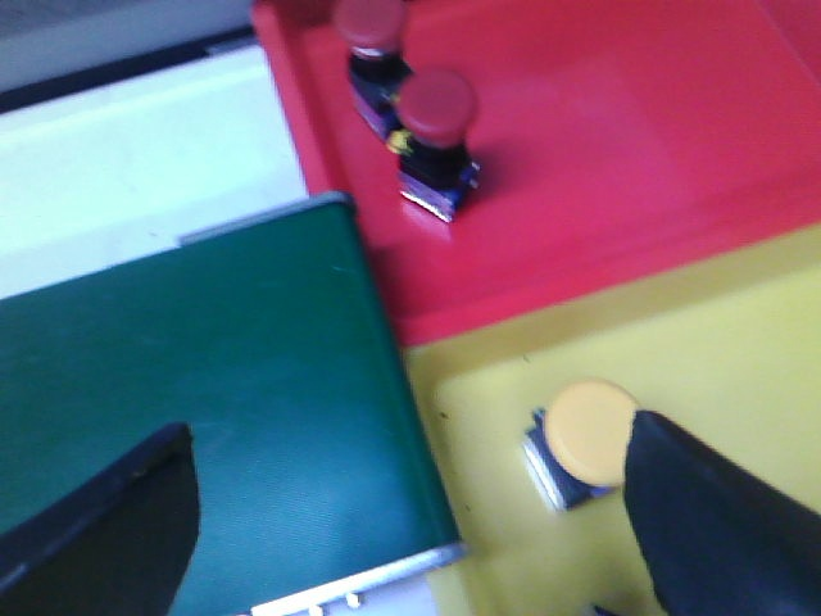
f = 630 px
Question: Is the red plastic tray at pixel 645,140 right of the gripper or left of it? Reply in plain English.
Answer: My answer: right.

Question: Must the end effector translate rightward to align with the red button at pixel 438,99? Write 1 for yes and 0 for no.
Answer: 1

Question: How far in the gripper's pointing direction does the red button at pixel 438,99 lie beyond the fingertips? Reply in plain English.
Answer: Looks like 213 mm.

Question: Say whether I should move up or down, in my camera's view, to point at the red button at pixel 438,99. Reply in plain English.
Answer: Move up in the image.

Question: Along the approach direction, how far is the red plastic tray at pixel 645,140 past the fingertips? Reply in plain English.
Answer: The red plastic tray at pixel 645,140: 282 mm.

